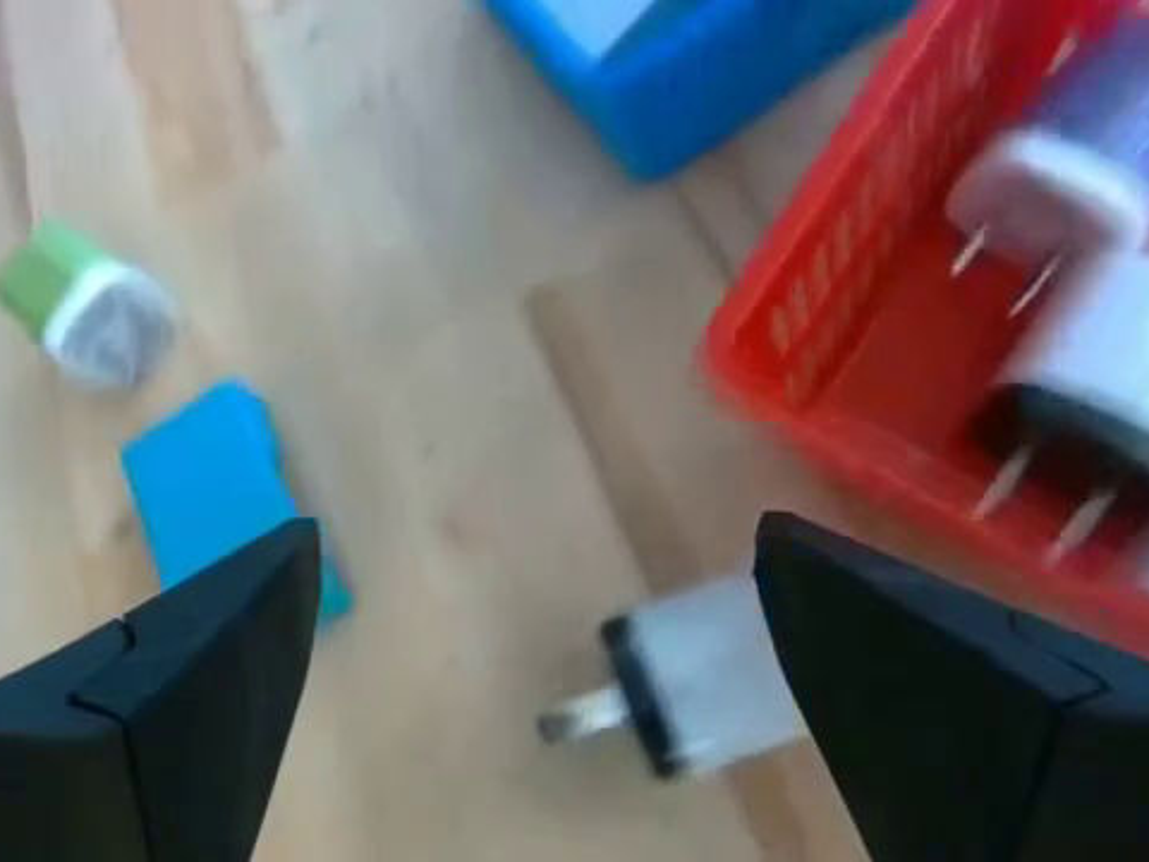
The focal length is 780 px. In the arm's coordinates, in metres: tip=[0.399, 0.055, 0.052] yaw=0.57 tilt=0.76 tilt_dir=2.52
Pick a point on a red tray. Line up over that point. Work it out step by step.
Red tray: at (855, 343)
Where the gripper would land: (629, 602)
Gap right in the image ≈ 0.051 m
Gap up in the image ≈ 0.050 m
Image right, in the arm's axes = (cos(yaw), sin(yaw)) = (cos(0.57), sin(0.57)) = (0.842, 0.540)
Image up, in the arm's axes = (-sin(yaw), cos(yaw)) = (-0.540, 0.842)
Move = gap right × image right + gap up × image up = 0.051 × (0.842, 0.540) + 0.050 × (-0.540, 0.842) = (0.016, 0.070) m
New position = tip + move = (0.399, 0.055) + (0.016, 0.070) = (0.415, 0.125) m
Distance to move = √(0.016² + 0.070²) = 0.072 m
Lined up before the move (within 0.02 m)? 0.072 ≥ 0.02, so no
